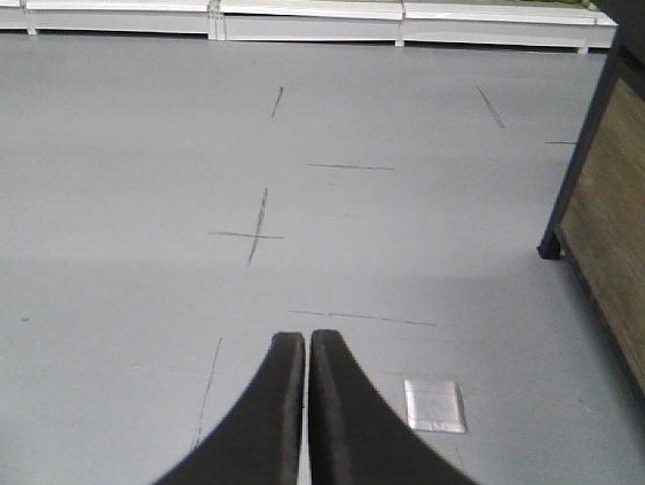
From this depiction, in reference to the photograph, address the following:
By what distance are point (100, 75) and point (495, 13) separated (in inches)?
74.99

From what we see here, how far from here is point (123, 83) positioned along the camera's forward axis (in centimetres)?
244.4

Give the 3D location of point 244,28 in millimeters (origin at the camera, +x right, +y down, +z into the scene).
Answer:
(-395, -1089, 2862)

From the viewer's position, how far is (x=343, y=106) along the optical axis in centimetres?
232.7

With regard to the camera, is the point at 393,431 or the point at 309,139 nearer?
the point at 393,431

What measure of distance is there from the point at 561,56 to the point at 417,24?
0.72m

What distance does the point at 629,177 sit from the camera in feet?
3.89

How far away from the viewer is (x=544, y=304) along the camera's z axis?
1.46 m

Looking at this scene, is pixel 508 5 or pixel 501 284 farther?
pixel 508 5

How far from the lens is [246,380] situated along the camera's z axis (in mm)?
1236

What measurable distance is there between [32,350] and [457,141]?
5.078 ft

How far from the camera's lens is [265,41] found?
2894 mm

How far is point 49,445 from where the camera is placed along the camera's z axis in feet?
3.61

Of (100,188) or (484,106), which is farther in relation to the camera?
(484,106)

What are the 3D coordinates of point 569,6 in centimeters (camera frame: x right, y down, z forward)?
(125.4, -120.1, 292.7)

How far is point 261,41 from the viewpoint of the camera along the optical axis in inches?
113.96

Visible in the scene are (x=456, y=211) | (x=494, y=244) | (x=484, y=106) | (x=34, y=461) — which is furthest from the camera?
(x=484, y=106)

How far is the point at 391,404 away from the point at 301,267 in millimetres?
470

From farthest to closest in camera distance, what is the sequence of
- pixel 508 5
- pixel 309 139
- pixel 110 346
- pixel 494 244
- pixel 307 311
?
pixel 508 5 → pixel 309 139 → pixel 494 244 → pixel 307 311 → pixel 110 346

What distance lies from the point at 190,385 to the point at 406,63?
78.71 inches

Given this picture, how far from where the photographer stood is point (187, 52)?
2.75m

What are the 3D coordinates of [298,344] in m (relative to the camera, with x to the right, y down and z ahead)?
(-0.005, 0.021, 0.119)

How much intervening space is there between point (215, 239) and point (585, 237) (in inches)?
37.65
